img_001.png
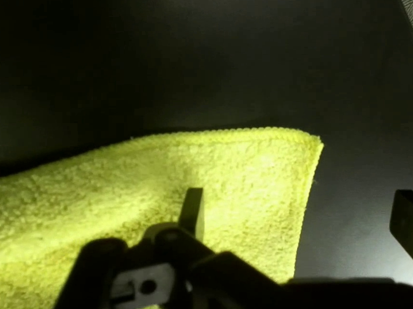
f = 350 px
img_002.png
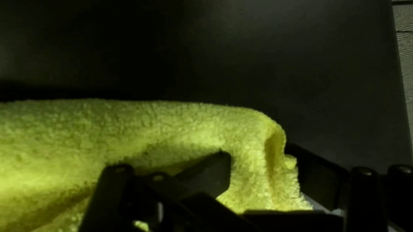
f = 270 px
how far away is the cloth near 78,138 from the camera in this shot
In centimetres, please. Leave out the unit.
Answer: 10.9
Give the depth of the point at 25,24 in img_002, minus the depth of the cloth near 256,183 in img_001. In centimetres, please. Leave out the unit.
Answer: -6.6
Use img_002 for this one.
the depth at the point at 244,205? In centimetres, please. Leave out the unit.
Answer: 14.4
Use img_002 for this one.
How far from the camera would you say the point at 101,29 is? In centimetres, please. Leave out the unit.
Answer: 11.2
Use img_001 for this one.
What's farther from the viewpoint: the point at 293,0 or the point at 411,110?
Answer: point at 411,110
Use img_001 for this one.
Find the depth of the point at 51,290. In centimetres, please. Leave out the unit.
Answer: 15.3
